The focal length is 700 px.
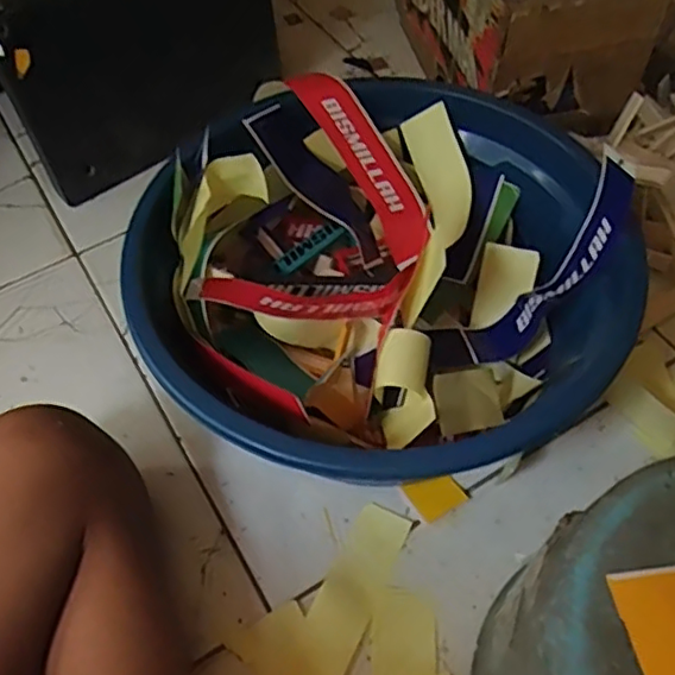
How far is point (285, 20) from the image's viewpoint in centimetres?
89.3

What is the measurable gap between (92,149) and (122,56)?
0.095m

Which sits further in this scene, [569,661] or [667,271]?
[667,271]

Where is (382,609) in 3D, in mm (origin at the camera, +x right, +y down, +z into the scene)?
(31, 188, 485)

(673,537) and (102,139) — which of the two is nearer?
(673,537)

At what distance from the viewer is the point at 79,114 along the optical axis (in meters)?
0.676

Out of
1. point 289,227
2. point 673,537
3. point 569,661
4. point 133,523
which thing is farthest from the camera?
point 289,227

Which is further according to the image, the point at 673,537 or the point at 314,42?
the point at 314,42

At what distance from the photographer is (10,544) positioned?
41.1 cm

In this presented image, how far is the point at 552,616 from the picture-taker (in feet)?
1.083

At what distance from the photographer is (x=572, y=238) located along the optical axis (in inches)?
21.29

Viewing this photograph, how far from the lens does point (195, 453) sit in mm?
559

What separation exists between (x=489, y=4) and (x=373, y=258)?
0.845ft

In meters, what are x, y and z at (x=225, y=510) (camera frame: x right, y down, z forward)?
(-0.085, 0.130, 0.530)

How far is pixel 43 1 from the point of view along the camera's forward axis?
0.582m

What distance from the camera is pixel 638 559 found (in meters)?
0.341

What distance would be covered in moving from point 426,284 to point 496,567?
0.678 ft

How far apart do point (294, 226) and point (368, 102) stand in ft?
0.408

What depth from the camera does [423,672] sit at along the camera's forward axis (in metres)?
0.462

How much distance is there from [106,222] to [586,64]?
48.5 centimetres

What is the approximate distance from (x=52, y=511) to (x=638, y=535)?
32.9 centimetres

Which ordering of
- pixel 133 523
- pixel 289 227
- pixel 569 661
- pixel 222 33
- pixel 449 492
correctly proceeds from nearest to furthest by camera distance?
pixel 569 661, pixel 133 523, pixel 449 492, pixel 289 227, pixel 222 33

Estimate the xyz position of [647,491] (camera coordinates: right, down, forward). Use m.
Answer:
(0.158, 0.079, 0.359)
